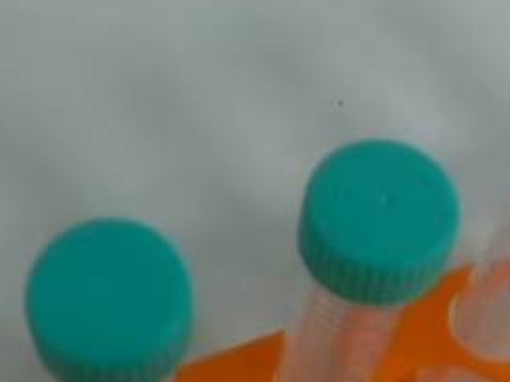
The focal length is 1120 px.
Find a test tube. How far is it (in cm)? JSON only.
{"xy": [108, 301], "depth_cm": 13.5}
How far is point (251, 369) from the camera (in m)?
0.199
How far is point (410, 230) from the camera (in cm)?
14.5
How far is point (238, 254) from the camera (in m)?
0.264
